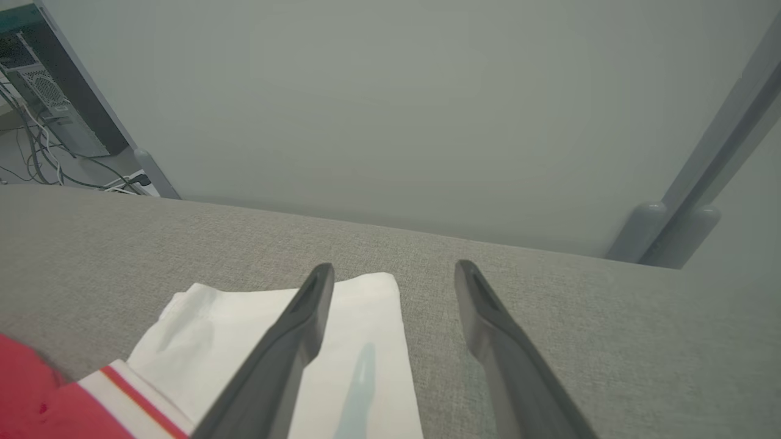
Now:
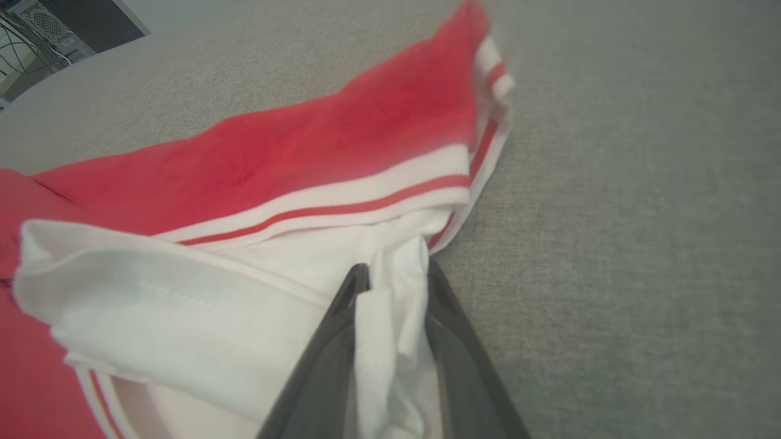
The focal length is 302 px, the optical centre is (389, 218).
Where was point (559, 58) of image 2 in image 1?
out of view
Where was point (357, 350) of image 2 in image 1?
moved
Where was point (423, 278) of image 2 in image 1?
moved
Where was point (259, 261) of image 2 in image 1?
out of view
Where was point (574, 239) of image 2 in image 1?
out of view
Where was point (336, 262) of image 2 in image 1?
out of view
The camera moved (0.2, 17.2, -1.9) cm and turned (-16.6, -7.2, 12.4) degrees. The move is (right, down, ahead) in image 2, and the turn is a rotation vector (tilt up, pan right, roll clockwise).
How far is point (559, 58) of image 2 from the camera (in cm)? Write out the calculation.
In image 1: out of view, so can't triangulate
Estimated depth ≈ 12.3 cm
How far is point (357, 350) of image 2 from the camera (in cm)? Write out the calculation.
In image 1: it moved, so can't triangulate
Estimated depth ≈ 6.7 cm
